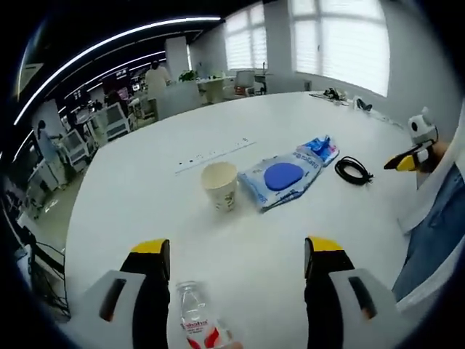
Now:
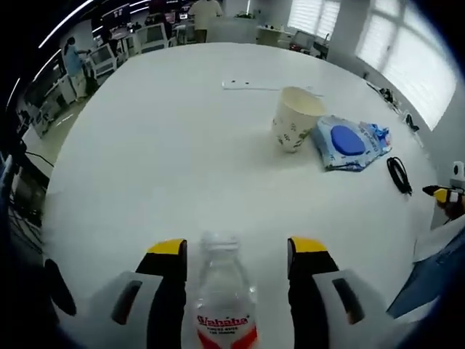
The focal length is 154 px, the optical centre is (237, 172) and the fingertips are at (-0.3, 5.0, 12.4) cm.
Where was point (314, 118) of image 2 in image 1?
[231, 183]
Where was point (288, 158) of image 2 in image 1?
[229, 214]
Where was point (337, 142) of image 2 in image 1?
[269, 184]
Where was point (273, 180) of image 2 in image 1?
[219, 236]
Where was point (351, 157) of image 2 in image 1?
[286, 189]
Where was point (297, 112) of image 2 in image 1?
[214, 188]
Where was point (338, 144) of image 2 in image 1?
[270, 185]
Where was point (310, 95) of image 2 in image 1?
[226, 164]
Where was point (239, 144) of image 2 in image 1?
[189, 219]
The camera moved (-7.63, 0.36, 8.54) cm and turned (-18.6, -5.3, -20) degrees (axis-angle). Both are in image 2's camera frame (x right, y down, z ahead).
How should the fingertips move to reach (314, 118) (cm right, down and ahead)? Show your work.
Match in image 1: (231, 183)
Lens distortion: too large to triangulate
Depth: about 15.5 cm
Right of the camera: about 9.0 cm
Down from the camera: about -6.3 cm
From the fingertips = (right, down, depth) - fingertips = (9.0, -6.3, 15.5) - (-0.3, 5.0, 12.4) = (9.3, -11.3, 3.1) cm
If I closed now, would that point be between the fingertips? no
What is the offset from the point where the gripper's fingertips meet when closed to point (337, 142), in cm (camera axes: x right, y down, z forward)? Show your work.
Match in image 1: (269, 184)
Lens distortion: too large to triangulate
Depth: about 23.2 cm
Right of the camera: about 18.2 cm
Down from the camera: about -5.4 cm
From the fingertips = (right, down, depth) - fingertips = (18.2, -5.4, 23.2) - (-0.3, 5.0, 12.4) = (18.5, -10.4, 10.8) cm
If I closed now, would that point be between the fingertips? no
